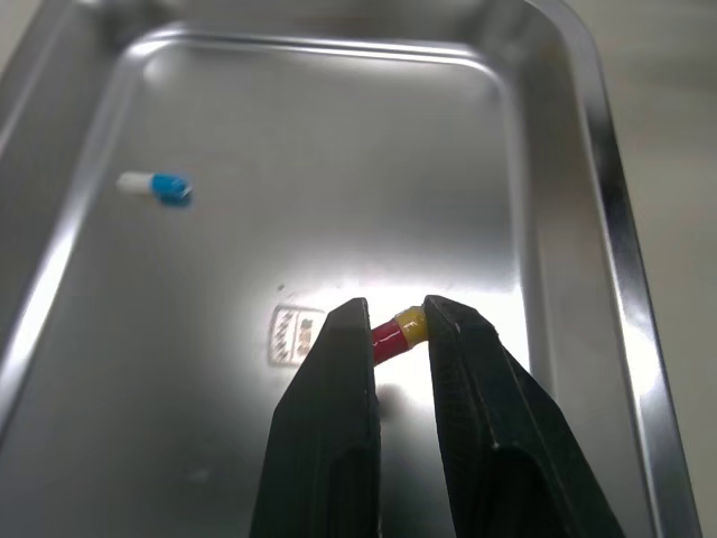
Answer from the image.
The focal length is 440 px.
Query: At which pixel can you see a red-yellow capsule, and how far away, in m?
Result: (400,327), 0.101 metres
